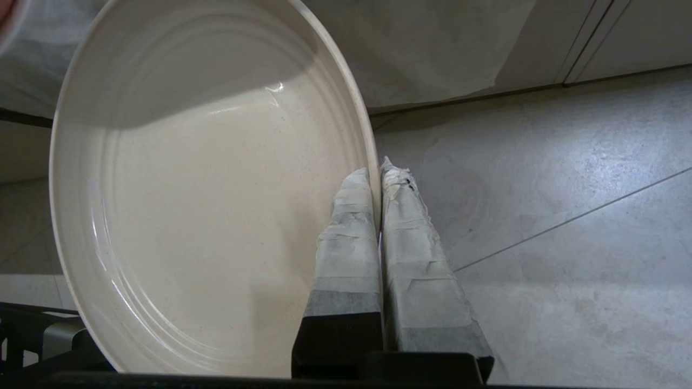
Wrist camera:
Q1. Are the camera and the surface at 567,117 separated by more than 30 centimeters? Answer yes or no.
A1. yes

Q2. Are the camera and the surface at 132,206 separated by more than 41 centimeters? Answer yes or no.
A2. no

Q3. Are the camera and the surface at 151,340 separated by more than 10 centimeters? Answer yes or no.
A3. yes

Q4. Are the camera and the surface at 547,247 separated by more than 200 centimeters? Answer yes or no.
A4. no

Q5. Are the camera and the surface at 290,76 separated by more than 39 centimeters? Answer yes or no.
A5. no

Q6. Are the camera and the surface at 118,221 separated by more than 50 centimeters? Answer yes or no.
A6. no

